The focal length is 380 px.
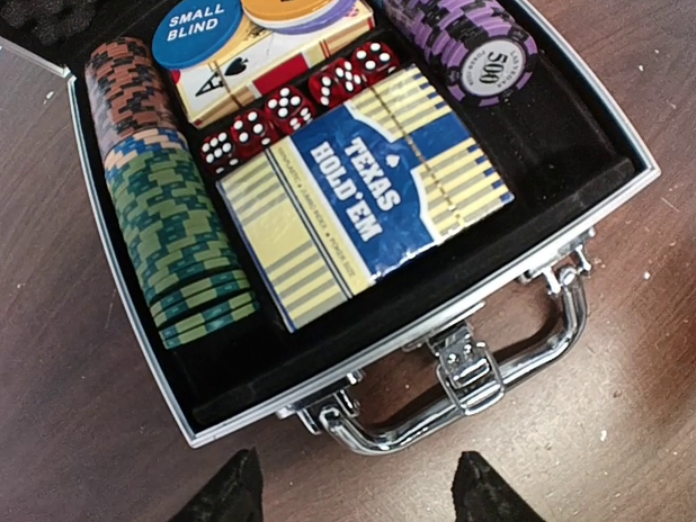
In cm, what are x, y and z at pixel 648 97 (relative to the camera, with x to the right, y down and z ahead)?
(15.0, -8.4, 13.7)

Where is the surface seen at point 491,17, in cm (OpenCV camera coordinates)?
(5.1, -8.8, 11.1)

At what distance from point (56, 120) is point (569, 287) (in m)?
0.313

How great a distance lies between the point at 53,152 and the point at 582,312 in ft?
1.014

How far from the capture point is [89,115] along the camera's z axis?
0.153m

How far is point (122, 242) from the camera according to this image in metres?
0.140

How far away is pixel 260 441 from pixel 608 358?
156 millimetres

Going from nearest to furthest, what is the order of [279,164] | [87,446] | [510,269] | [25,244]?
[510,269] < [279,164] < [87,446] < [25,244]

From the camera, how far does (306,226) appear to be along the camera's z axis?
13.0 centimetres

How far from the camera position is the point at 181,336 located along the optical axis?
115 millimetres

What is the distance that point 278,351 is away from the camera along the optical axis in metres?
0.130

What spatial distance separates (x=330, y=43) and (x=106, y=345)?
0.186m

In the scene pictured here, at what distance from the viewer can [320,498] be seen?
144 mm

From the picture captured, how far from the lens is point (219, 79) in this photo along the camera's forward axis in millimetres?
146

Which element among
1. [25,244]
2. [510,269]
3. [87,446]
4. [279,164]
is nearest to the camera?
[510,269]

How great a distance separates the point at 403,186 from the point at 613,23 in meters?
0.165

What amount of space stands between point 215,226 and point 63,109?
0.189 m

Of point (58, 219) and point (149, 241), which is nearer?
point (149, 241)

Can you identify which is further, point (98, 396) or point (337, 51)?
point (98, 396)

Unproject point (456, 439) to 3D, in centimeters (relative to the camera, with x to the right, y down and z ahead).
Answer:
(4.4, 7.2, 13.8)

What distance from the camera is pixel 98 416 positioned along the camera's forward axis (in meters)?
0.169

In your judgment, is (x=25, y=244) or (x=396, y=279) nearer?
(x=396, y=279)

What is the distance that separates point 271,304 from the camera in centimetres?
13.5
